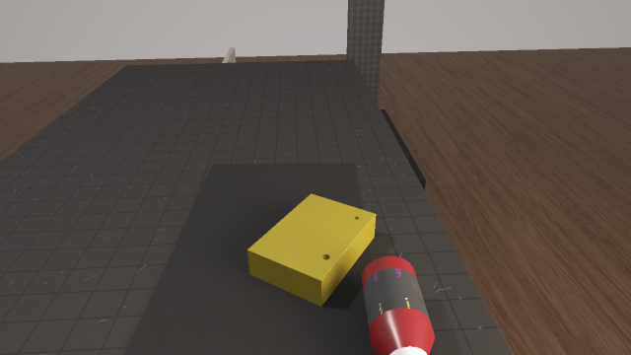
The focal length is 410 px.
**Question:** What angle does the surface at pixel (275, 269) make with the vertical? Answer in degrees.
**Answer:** 0

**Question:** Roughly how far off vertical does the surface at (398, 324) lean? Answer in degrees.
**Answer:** 57

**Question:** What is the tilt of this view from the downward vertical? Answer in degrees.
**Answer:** 60

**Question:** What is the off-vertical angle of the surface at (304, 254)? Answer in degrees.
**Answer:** 90

